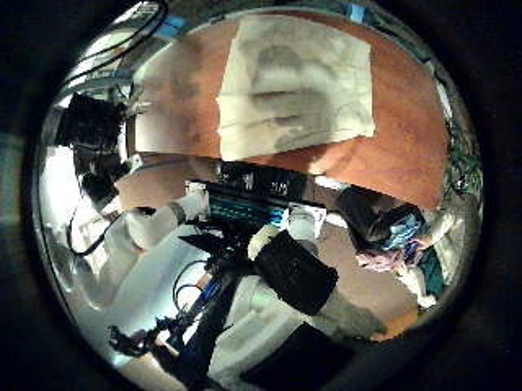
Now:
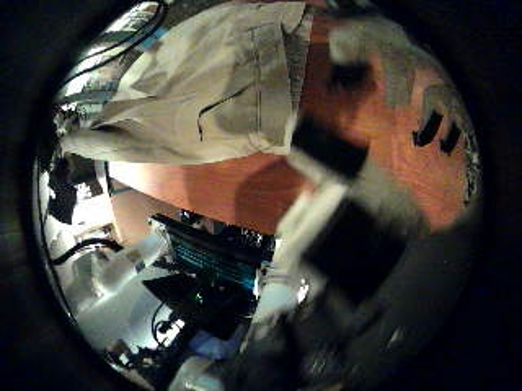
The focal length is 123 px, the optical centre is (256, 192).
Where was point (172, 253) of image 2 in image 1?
[207, 211]
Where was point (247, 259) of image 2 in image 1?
[280, 203]
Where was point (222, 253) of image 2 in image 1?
[258, 200]
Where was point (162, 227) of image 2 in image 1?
[202, 187]
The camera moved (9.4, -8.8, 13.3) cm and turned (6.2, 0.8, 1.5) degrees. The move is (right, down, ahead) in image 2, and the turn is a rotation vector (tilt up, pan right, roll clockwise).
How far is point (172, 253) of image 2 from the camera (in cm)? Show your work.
Match in image 1: (207, 211)
Lens distortion: too large to triangulate
Estimated depth ≈ 38.1 cm
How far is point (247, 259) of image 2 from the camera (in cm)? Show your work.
Match in image 1: (280, 203)
Lens distortion: too large to triangulate
Estimated depth ≈ 28.2 cm
